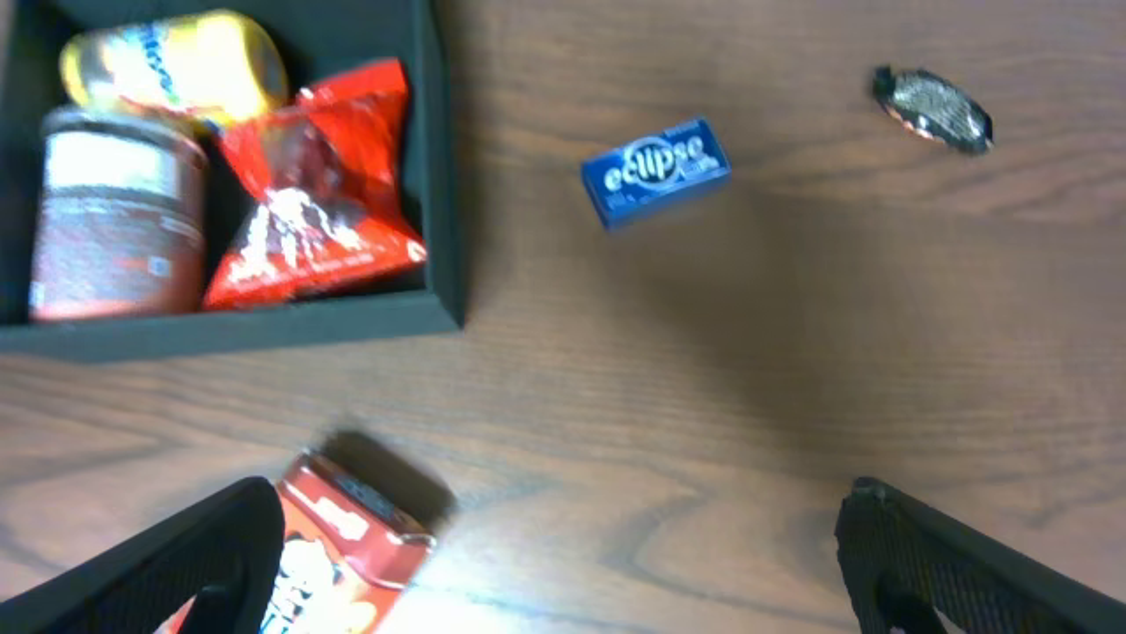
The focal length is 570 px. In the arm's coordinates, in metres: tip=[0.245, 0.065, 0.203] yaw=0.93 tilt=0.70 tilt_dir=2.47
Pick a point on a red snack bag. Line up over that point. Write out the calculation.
Red snack bag: pixel (326, 236)
Where the gripper would land: (548, 490)
Gap right in the picture ≈ -0.104 m
Gap up in the picture ≈ 0.112 m
Picture right, in the arm's axes = (cos(yaw), sin(yaw)) = (cos(0.93), sin(0.93)) = (0.598, 0.802)
Picture up, in the arm's axes = (-sin(yaw), cos(yaw)) = (-0.802, 0.598)
Move = gap right · picture right + gap up · picture up = -0.104 · (0.598, 0.802) + 0.112 · (-0.802, 0.598) = (-0.152, -0.016) m
Goal = tip + move = (0.245, 0.065) + (-0.152, -0.016) = (0.093, 0.049) m
Length of the move = √((-0.152)² + (-0.016)²) = 0.153 m
Lined up before moving (within 0.02 m)? 0.153 ≥ 0.02, so no
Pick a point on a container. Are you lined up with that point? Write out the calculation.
Container: pixel (118, 238)
Where the gripper would land: (548, 490)
Gap right in the picture ≈ -0.193 m
Gap up in the picture ≈ 0.108 m
Picture right, in the arm's axes = (cos(yaw), sin(yaw)) = (cos(0.93), sin(0.93)) = (0.598, 0.802)
Picture up, in the arm's axes = (-sin(yaw), cos(yaw)) = (-0.802, 0.598)
Move = gap right · picture right + gap up · picture up = -0.193 · (0.598, 0.802) + 0.108 · (-0.802, 0.598) = (-0.202, -0.090) m
Goal = tip + move = (0.245, 0.065) + (-0.202, -0.090) = (0.043, -0.025) m
Length of the move = √((-0.202)² + (-0.090)²) = 0.221 m
Lined up (within 0.02 m)? 0.221 ≥ 0.02, so no
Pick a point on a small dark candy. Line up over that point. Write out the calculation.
Small dark candy: pixel (936, 111)
Where the gripper would land: (548, 490)
Gap right in the picture ≈ 0.229 m
Gap up in the picture ≈ 0.216 m
Picture right, in the arm's axes = (cos(yaw), sin(yaw)) = (cos(0.93), sin(0.93)) = (0.598, 0.802)
Picture up, in the arm's axes = (-sin(yaw), cos(yaw)) = (-0.802, 0.598)
Move = gap right · picture right + gap up · picture up = 0.229 · (0.598, 0.802) + 0.216 · (-0.802, 0.598) = (-0.036, 0.313) m
Goal = tip + move = (0.245, 0.065) + (-0.036, 0.313) = (0.209, 0.378) m
Length of the move = √((-0.036)² + 0.313²) = 0.315 m
Lined up before moving (within 0.02 m)? 0.315 ≥ 0.02, so no
